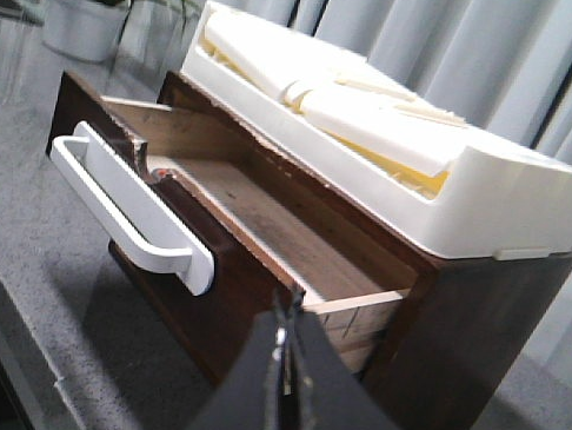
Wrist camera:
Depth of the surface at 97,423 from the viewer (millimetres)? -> around 429 mm
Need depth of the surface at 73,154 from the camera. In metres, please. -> around 0.440 m
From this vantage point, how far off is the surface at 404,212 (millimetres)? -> around 385 mm
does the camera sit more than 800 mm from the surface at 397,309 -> no
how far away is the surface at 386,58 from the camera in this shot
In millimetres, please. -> around 911 mm
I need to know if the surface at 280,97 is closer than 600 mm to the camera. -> yes
